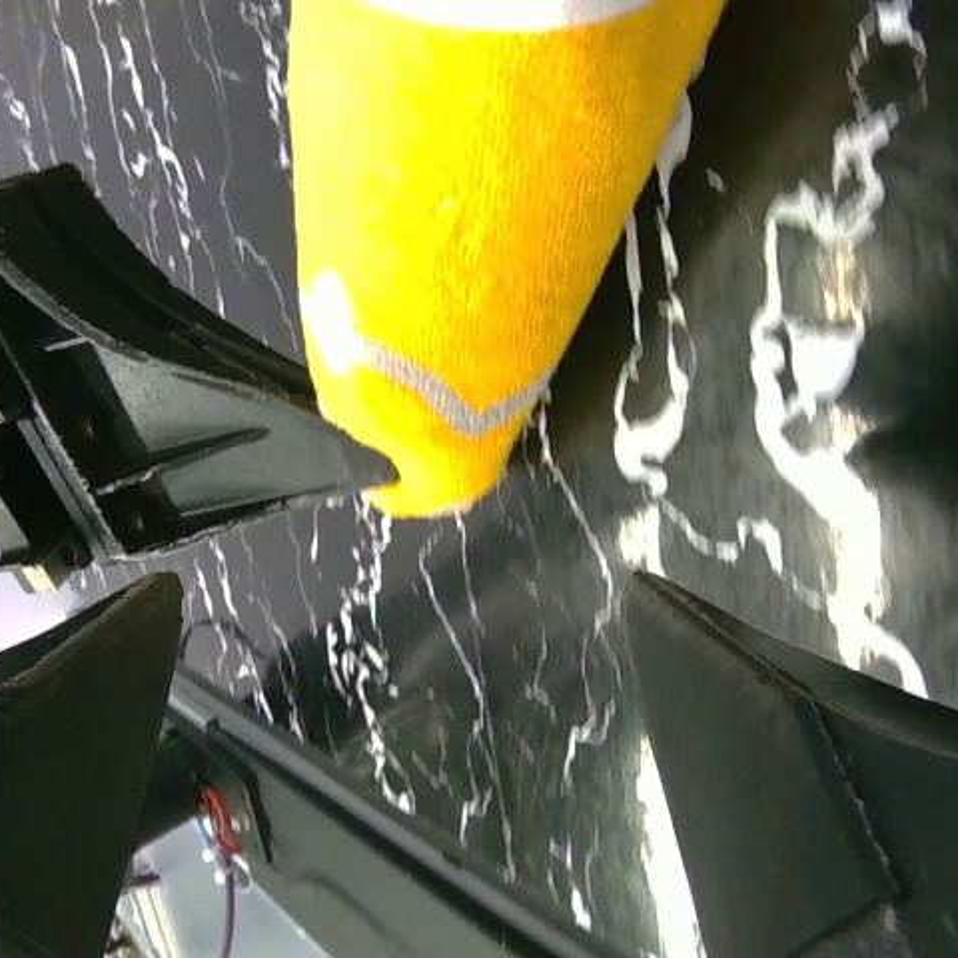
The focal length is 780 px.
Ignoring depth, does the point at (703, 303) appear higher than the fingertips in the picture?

Yes.

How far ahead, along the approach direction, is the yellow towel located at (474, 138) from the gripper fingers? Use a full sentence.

Counting only the direction the gripper points, the yellow towel located at (474, 138) is ahead of the jaw tips by 1.7 in.

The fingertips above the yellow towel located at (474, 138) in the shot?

No.

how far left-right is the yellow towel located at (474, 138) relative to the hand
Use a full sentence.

The sideways correction needed to align the end effector with the yellow towel located at (474, 138) is 0.5 in right.

